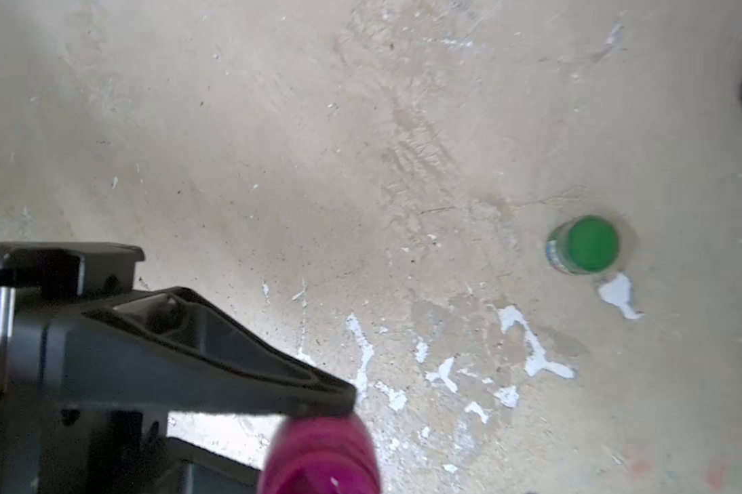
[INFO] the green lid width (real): 3 centimeters.
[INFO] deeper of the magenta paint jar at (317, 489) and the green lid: The green lid.
